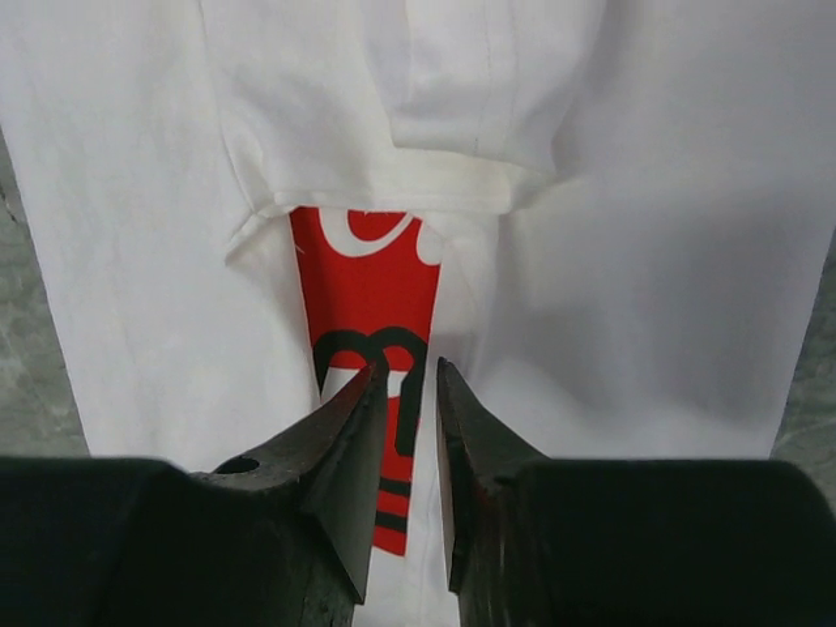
Along the approach direction, how far is the white cloth at pixel (625, 314) past the fingertips? 1.2 centimeters
What lateral correction lines the TCP up with the white cloth at pixel (625, 314)? right by 6.1 centimeters
